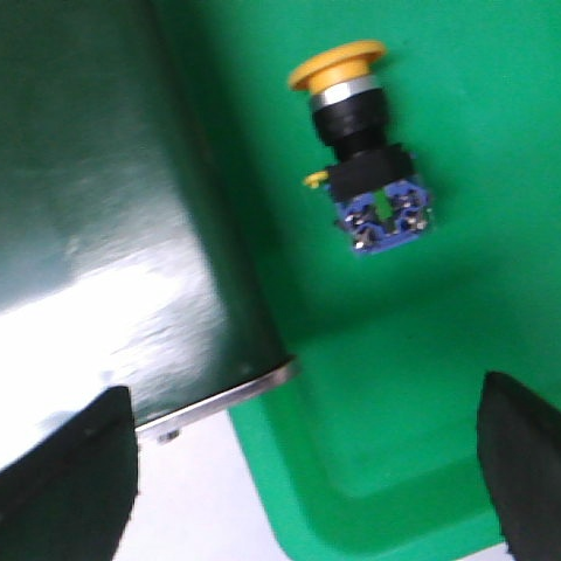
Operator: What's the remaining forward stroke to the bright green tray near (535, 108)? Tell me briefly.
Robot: About 6.2 inches along the axis.
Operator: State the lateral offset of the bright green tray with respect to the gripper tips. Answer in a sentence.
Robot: It comes to 3.7 inches to the right.
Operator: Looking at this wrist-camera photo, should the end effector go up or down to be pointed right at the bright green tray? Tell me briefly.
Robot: Up, in its own frame.
